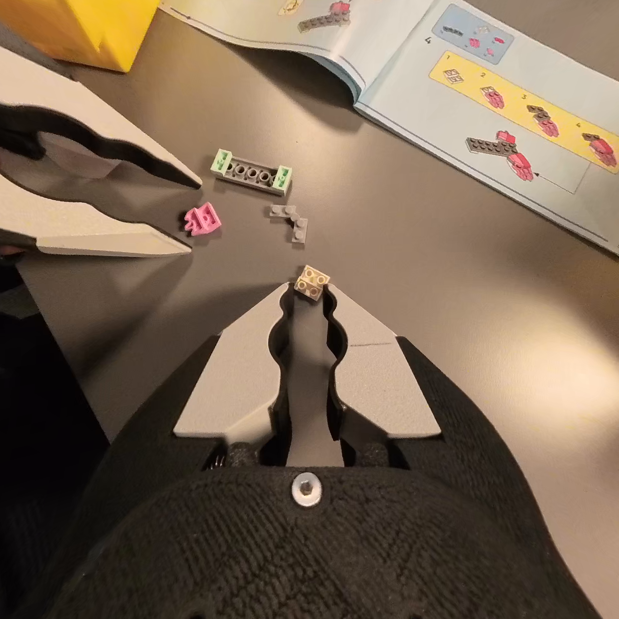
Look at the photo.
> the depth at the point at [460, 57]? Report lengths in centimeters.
18.8 cm
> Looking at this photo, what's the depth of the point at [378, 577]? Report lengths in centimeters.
4.0 cm
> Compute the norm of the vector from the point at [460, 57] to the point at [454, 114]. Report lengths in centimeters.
5.0 cm
